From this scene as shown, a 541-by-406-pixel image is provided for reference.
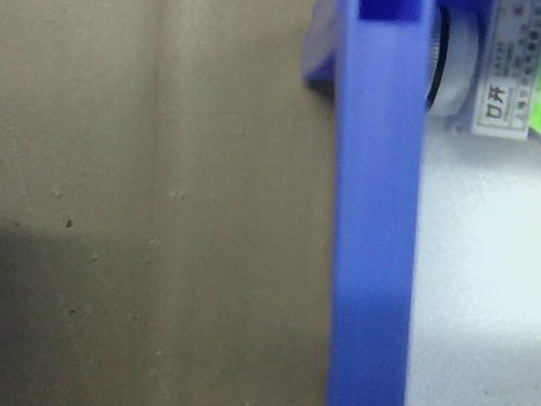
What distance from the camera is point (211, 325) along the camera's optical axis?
0.234 metres

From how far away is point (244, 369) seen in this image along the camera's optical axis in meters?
0.236

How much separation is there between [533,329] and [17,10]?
0.198 meters

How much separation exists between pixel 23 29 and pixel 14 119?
3.0 centimetres

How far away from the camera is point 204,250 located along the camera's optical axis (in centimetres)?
23.0

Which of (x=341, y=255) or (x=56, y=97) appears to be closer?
(x=341, y=255)

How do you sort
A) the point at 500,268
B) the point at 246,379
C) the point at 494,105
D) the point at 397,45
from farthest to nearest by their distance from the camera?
1. the point at 246,379
2. the point at 500,268
3. the point at 494,105
4. the point at 397,45

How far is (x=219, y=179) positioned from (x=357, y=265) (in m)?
0.132

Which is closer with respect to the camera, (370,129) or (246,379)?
(370,129)

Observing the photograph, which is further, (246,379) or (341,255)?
(246,379)

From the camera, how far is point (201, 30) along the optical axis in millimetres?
219

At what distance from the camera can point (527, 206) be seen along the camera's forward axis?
20.7 centimetres

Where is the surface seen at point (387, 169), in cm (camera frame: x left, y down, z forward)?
(-1.7, -0.5, 9.7)

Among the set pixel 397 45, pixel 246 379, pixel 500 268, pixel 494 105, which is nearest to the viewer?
pixel 397 45

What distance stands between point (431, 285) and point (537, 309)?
0.035m

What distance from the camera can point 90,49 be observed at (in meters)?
0.221

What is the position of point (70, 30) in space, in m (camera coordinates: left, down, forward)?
(0.066, -0.056, 0.220)

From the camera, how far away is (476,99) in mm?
176

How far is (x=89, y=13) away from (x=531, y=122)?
0.141 metres

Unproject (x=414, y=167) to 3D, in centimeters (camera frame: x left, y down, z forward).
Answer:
(-2.1, -0.5, 9.7)

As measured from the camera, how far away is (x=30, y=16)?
0.219m

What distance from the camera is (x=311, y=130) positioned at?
0.223 metres

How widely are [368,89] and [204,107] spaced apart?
0.134 meters
